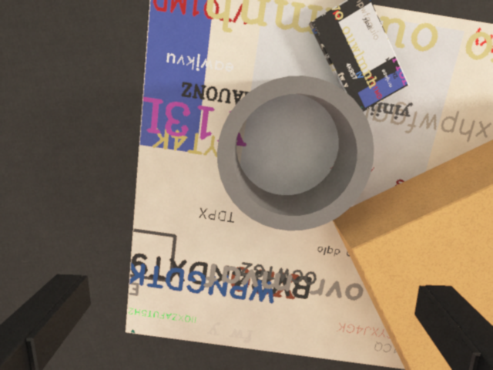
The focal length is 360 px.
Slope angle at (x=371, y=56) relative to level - 0 deg
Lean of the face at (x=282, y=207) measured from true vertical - 0 deg
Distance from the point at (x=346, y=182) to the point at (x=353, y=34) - 9.9cm
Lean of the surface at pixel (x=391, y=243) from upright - 90 deg
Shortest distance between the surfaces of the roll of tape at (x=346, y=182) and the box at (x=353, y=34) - 0.4cm
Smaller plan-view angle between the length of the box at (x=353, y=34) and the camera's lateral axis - 60 deg
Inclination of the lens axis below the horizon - 76 deg
